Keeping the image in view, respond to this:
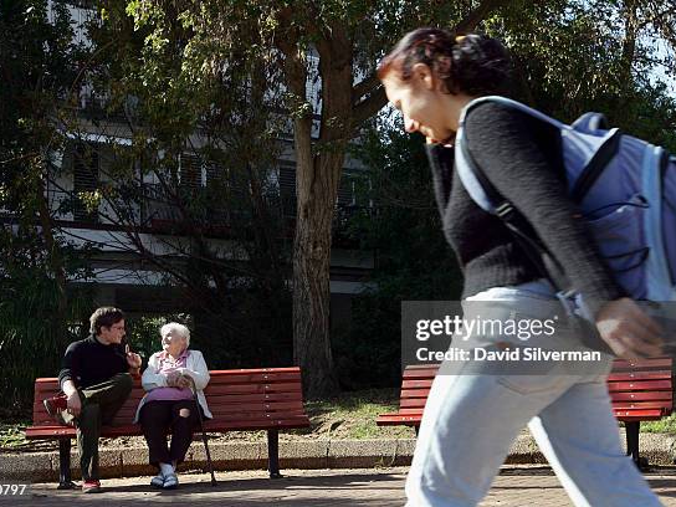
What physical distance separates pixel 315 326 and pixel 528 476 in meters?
7.12

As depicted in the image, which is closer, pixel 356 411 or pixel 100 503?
pixel 100 503

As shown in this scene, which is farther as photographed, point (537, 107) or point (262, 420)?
point (537, 107)

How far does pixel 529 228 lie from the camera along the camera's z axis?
305cm

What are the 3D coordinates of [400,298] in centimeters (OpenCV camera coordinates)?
(102, 73, 2157)

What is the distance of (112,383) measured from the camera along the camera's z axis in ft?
34.5

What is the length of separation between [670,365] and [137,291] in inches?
556

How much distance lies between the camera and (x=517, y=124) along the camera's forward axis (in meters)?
3.03

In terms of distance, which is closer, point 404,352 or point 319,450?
point 319,450

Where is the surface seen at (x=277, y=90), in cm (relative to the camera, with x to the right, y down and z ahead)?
(-78, -212, 1731)

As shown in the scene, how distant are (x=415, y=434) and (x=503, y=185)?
9.16m

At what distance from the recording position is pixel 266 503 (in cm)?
894

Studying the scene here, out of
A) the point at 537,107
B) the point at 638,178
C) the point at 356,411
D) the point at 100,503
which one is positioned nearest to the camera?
the point at 638,178

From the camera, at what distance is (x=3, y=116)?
18.8m

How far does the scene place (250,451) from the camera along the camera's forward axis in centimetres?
1188

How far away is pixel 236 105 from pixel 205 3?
9.98 ft

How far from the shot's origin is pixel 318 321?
1716 centimetres

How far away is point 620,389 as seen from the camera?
34.4 feet

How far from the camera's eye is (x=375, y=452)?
1172 cm

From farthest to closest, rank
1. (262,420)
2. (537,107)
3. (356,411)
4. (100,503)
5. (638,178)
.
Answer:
(537,107)
(356,411)
(262,420)
(100,503)
(638,178)

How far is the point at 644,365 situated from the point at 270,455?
3.12m

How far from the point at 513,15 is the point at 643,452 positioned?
6.83 meters

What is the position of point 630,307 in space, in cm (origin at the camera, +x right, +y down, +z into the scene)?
(62, 11, 283)
